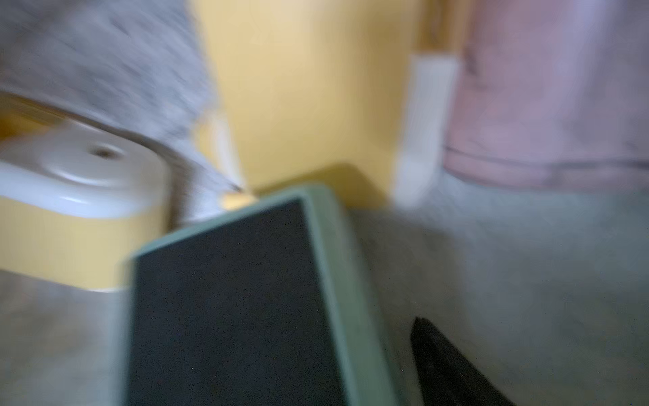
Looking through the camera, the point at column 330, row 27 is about 60 millimeters away.
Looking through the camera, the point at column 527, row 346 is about 89 millimeters away.
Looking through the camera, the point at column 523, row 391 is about 86 millimeters away.
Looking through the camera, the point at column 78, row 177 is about 93 millimeters away.
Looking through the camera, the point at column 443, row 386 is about 75 millimeters away.
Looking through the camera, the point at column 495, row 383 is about 88 millimeters away.
